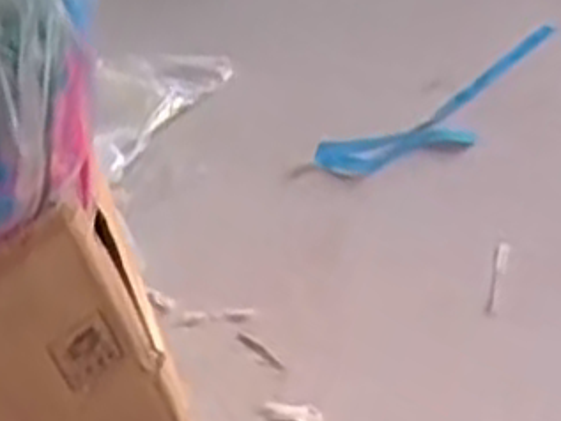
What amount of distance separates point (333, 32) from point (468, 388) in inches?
22.81

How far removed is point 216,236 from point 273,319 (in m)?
0.14

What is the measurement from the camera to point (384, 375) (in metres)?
1.15

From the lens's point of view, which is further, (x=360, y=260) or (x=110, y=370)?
(x=360, y=260)

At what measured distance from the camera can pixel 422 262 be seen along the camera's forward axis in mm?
1217

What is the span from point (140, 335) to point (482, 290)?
0.48 meters

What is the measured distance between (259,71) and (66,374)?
0.77 meters

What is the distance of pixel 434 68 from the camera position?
1.47m

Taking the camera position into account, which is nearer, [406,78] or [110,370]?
[110,370]

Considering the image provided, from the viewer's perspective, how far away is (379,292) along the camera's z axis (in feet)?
3.97

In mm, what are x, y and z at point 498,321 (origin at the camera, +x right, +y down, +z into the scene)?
(217, 110, 1193)

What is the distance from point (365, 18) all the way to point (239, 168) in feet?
0.83

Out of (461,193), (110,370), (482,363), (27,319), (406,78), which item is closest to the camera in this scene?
(27,319)

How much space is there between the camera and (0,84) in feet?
1.95

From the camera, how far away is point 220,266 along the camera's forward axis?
4.265 ft

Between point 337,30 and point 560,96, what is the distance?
0.31m

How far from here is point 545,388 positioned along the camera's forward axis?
114.8cm

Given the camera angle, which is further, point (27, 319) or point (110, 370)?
point (110, 370)

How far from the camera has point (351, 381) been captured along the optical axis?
3.780 ft

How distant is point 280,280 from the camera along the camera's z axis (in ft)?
4.15

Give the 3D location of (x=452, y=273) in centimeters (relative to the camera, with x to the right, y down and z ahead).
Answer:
(17.3, 6.3, 121.4)

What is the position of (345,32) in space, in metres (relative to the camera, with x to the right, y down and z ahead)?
(0.082, -0.221, 1.523)

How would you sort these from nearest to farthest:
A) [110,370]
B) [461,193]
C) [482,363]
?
1. [110,370]
2. [482,363]
3. [461,193]
